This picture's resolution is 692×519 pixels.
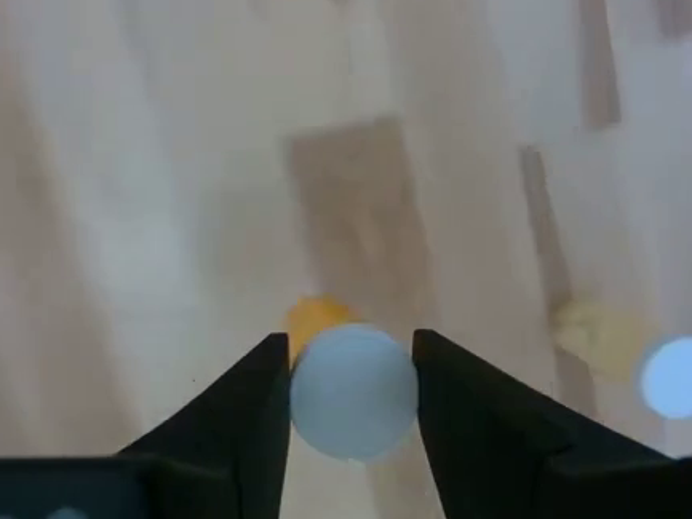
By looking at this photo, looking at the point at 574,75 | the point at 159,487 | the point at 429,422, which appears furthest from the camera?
the point at 574,75

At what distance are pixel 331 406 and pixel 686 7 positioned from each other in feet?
0.708

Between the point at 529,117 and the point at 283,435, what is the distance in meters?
0.172

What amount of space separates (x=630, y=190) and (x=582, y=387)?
8.6cm

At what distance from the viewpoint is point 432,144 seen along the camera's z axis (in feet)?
0.683

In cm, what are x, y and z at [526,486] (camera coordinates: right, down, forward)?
(2.1, 2.7, 6.2)

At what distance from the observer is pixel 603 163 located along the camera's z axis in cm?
21.8

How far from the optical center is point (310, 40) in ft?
0.644

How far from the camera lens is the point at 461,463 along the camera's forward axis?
80 millimetres

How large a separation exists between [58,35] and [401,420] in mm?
183

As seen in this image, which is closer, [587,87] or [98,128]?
[98,128]

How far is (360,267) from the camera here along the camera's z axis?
0.697 ft

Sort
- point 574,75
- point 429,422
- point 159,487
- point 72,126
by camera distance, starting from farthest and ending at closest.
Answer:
point 574,75, point 72,126, point 429,422, point 159,487

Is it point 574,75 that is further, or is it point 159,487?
point 574,75

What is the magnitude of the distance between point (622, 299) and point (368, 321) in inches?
4.28

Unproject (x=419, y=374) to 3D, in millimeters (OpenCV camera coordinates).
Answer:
(14, 22, 99)

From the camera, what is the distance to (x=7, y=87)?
0.602 feet

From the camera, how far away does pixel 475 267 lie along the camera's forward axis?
21.8 cm

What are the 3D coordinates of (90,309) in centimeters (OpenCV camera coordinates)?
(-10.3, 2.0, 20.0)

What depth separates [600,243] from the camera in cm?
22.3

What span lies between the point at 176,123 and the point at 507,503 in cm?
17.5

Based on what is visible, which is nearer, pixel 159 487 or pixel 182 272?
pixel 159 487

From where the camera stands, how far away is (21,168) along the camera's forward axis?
18.8 centimetres
